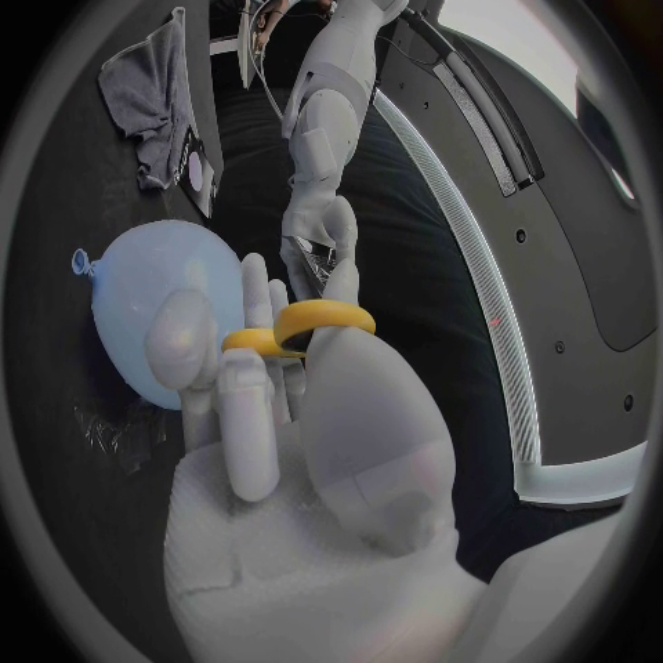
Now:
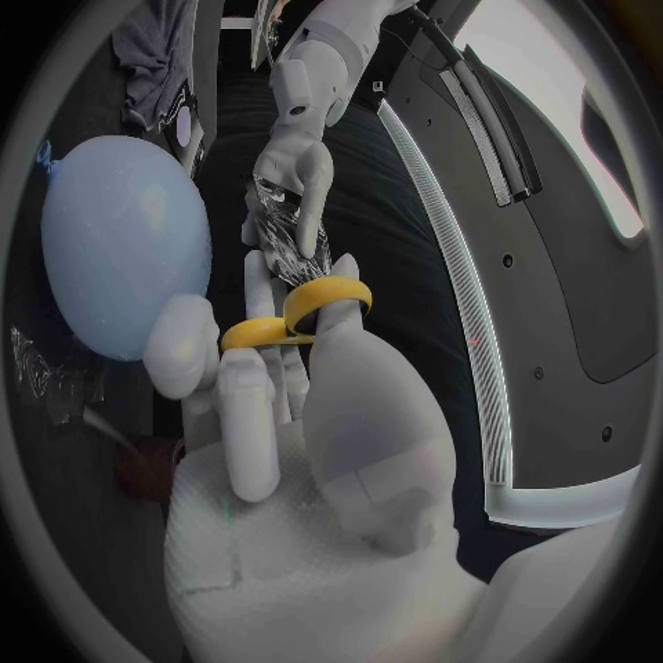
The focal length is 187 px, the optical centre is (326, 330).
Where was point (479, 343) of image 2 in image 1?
[500, 322]
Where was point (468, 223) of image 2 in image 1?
[477, 202]
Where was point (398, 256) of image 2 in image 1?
[411, 248]
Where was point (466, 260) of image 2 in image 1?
[478, 240]
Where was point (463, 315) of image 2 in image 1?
[481, 296]
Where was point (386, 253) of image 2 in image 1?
[398, 247]
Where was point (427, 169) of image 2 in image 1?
[430, 153]
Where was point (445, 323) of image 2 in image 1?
[463, 308]
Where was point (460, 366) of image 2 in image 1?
[481, 348]
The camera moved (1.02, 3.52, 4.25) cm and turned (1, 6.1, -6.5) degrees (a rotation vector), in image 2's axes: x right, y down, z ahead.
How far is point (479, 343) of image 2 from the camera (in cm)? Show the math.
Same point in image 1: (500, 322)
Lens distortion: too large to triangulate
Estimated depth ≈ 112.6 cm
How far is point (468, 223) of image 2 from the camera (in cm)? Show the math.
Same point in image 1: (477, 202)
Lens distortion: too large to triangulate
Estimated depth ≈ 112.2 cm
